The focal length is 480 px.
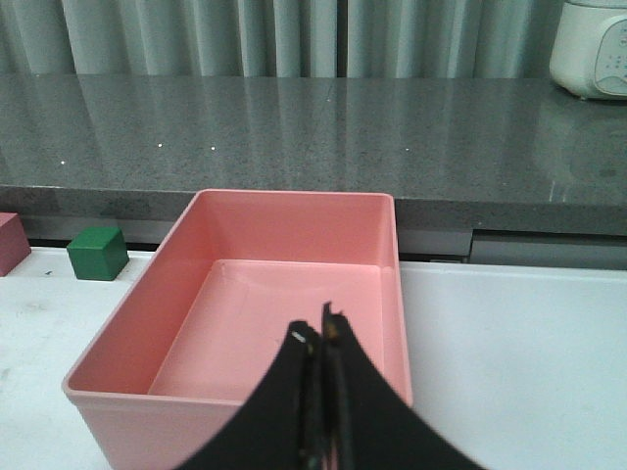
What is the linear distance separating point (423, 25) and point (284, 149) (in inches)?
22.49

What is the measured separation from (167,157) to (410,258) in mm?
381

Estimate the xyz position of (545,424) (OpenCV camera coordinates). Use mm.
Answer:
(202, 173, 419)

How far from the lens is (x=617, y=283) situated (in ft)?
1.915

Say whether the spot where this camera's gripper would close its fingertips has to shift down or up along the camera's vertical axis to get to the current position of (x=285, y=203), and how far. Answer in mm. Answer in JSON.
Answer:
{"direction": "up", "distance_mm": 57}

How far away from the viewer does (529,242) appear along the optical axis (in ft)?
2.002

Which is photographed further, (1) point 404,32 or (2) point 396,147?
(1) point 404,32

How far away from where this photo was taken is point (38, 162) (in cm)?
70.0

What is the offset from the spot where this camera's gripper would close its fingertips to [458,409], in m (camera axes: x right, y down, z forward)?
(0.129, 0.134, 0.317)

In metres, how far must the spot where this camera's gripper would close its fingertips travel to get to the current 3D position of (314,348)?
0.021

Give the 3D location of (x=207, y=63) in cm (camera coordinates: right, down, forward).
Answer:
(-24.9, -38.8, 117.1)

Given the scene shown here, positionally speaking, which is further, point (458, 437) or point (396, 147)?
point (396, 147)

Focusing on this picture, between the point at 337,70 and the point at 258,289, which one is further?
the point at 337,70

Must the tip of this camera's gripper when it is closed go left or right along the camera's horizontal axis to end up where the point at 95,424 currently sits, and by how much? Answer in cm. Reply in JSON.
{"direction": "left", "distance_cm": 15.5}

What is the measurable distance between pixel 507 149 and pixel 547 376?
1.215 feet

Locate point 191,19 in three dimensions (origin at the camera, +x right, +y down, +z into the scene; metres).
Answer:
(-0.278, -0.479, 1.137)

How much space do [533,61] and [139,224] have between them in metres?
0.946

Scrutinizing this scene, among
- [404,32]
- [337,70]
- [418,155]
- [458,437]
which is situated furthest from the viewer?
[337,70]

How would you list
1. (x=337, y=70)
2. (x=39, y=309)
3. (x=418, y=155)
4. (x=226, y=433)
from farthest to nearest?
(x=337, y=70)
(x=418, y=155)
(x=39, y=309)
(x=226, y=433)

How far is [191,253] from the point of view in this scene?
555 mm

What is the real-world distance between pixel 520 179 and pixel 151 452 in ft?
1.729

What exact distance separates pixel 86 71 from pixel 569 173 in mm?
1107

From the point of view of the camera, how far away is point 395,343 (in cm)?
40.4

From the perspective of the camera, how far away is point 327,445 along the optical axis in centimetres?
10.5

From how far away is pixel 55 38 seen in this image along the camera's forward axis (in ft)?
3.998

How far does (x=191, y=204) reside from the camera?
562 millimetres

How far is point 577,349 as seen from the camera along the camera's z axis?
0.494 m
